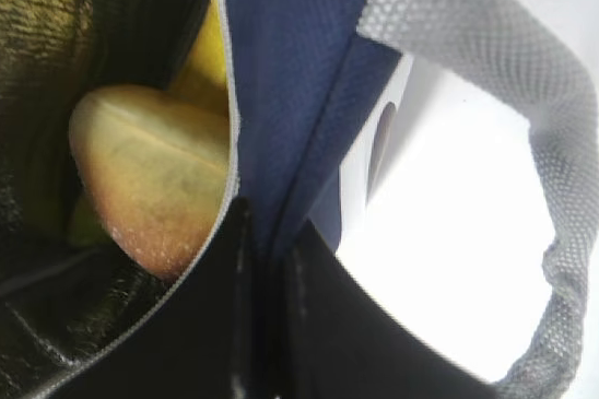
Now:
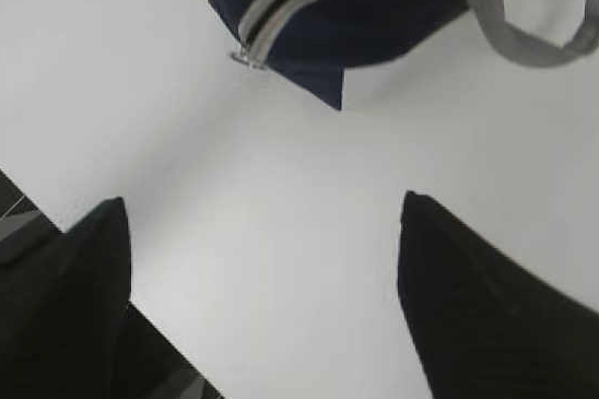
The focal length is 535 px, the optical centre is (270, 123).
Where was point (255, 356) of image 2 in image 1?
out of view
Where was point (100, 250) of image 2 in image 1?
on the gripper
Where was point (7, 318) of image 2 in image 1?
on the gripper
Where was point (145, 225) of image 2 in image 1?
out of view
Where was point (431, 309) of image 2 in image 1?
on the gripper
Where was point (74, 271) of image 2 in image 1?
on the gripper
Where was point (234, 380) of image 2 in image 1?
out of view
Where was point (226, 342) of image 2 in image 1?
out of view
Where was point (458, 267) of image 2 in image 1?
on the gripper
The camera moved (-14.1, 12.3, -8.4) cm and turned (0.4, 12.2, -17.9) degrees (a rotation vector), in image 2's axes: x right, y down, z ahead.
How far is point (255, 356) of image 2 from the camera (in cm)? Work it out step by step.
In image 1: out of view, so can't triangulate
Depth by eye ≈ 39.2 cm
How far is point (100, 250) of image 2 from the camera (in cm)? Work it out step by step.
In image 1: it moves with the camera, so can't triangulate
Depth by eye ≈ 9.8 cm
